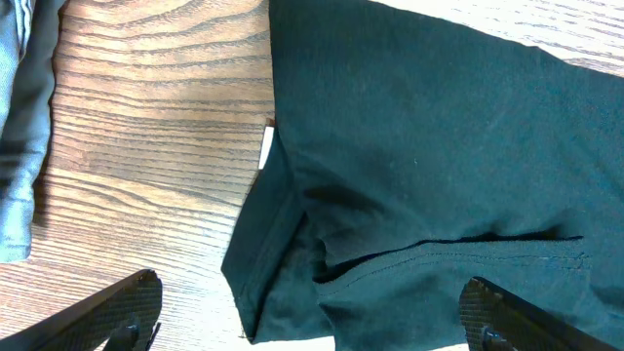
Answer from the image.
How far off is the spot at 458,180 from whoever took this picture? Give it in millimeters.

~177 mm

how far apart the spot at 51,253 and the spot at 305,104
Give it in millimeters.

~203 mm

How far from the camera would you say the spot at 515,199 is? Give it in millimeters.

~182 mm

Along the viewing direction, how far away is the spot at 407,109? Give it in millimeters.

~166 mm

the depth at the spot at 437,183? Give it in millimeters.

~177 mm

